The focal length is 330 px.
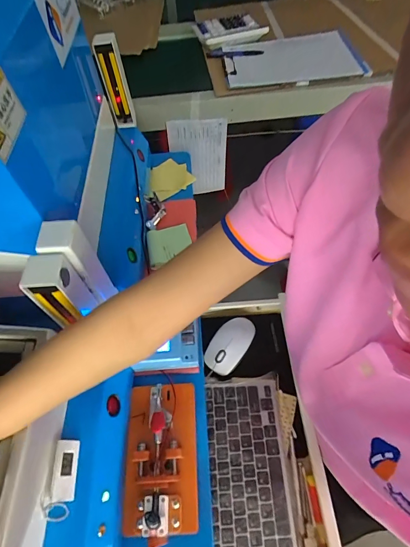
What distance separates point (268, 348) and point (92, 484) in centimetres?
33.1

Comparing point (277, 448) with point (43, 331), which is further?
point (277, 448)

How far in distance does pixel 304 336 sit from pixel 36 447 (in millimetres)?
311

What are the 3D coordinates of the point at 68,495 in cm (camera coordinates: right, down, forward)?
(-14.2, 23.2, 34.4)

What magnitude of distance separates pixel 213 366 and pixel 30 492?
0.296 meters

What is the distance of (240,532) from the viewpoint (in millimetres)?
432

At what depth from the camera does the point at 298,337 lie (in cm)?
33.2

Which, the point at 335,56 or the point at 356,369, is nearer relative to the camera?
the point at 356,369

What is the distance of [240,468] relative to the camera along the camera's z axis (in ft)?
1.542

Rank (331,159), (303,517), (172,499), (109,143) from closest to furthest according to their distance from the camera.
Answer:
(331,159) → (172,499) → (303,517) → (109,143)

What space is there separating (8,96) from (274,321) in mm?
496

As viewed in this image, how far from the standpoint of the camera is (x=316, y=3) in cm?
94.0

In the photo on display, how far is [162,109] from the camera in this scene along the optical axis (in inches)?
27.73

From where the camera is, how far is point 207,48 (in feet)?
2.596

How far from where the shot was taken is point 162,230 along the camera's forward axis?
0.612 metres

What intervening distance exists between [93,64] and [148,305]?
520 mm

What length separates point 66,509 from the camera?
0.341 metres

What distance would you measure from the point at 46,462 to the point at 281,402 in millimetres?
338

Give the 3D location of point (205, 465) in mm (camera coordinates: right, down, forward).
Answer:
(1, 275, 471)

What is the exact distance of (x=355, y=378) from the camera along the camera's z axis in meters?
0.281

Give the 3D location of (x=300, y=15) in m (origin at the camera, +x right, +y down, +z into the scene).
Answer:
(0.270, -0.731, 0.930)

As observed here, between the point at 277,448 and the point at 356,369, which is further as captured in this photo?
the point at 277,448

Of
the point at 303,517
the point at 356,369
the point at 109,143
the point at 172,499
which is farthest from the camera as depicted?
the point at 109,143
